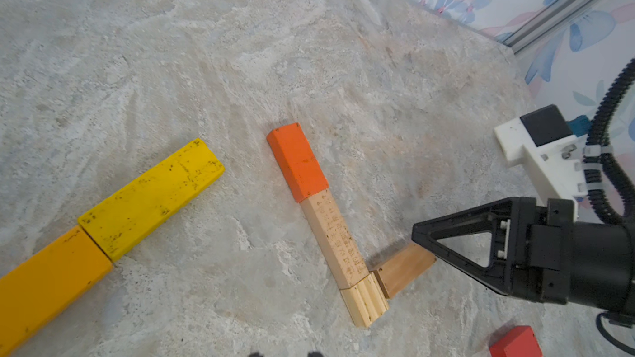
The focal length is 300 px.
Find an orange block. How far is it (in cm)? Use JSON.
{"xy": [289, 143], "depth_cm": 25.4}
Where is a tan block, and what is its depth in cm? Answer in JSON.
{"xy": [322, 211], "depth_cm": 24.8}
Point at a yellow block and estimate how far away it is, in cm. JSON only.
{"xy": [119, 222], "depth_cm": 17.8}
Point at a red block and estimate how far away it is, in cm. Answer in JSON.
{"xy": [515, 352], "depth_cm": 30.2}
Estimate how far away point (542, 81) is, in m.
0.60
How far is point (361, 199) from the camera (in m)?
0.29
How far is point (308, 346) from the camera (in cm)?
22.3
